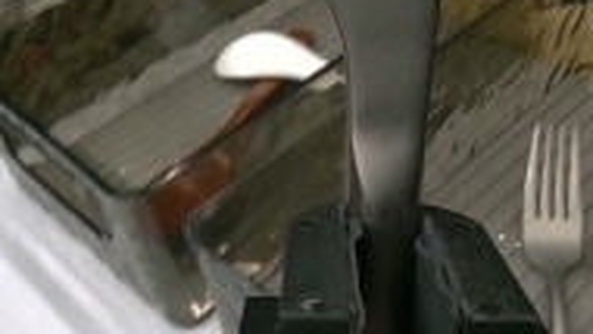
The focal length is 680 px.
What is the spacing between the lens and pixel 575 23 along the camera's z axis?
34.0 centimetres

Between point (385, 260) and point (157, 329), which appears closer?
point (385, 260)

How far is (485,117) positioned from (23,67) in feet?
0.739

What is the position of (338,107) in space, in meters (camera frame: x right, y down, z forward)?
(0.017, -0.023, 0.273)

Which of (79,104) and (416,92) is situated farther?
(79,104)

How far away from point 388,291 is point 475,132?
23.4 cm

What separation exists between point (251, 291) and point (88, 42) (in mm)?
222

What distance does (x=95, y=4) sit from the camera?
1.157 feet

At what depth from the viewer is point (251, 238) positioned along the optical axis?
227 mm

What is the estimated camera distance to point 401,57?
91mm

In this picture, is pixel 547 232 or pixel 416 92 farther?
pixel 547 232

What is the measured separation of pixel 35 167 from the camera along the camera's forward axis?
30.5cm

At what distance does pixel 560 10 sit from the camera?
1.063 feet

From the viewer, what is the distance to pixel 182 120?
0.376 meters

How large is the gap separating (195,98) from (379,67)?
30.7 centimetres

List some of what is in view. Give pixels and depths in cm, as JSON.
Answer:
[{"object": "silver fork", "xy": [553, 201], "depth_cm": 29.3}, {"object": "flat metal knife", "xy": [376, 7], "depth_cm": 8.9}]

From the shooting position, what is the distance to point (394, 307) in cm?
9.7

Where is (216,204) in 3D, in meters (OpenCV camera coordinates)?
(-0.024, 0.012, 0.208)
